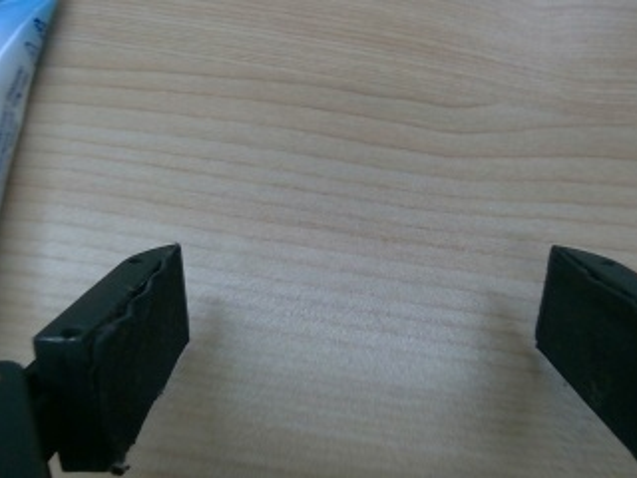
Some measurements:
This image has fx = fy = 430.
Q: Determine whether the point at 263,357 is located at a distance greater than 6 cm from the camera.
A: Yes.
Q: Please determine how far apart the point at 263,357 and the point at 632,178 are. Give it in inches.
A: Roughly 4.5 in.
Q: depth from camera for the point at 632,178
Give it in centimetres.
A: I'd estimate 12.4 cm.
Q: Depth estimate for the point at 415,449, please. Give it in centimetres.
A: Close to 9.6 cm.
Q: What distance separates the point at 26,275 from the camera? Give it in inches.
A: Maybe 4.4 in.
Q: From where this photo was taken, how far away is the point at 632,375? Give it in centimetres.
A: About 6.7 cm from the camera.
